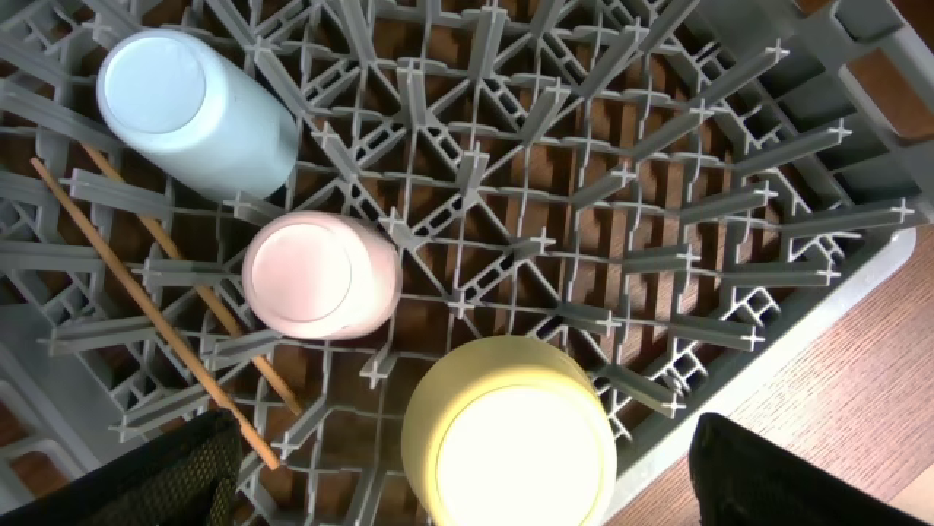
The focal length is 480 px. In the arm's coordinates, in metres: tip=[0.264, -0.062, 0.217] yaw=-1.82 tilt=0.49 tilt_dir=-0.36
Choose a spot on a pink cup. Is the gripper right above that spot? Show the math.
Pink cup: at (323, 271)
Going straight down, the gripper lands at: (444, 334)
Offset right in the image: about -0.056 m
Offset up in the image: about 0.037 m
Image right, in the arm's axes = (cos(yaw), sin(yaw)) = (cos(-1.82), sin(-1.82)) = (-0.247, -0.969)
Image up, in the arm's axes = (-sin(yaw), cos(yaw)) = (0.969, -0.247)
Move = offset right * image right + offset up * image up = -0.056 * (-0.247, -0.969) + 0.037 * (0.969, -0.247) = (0.050, 0.045) m
New position = tip + move = (0.264, -0.062) + (0.050, 0.045) = (0.314, -0.017) m
Distance to move = sqrt(0.050^2 + 0.045^2) = 0.067 m
Lined up (within 0.02 m)? 0.067 >= 0.02, so no
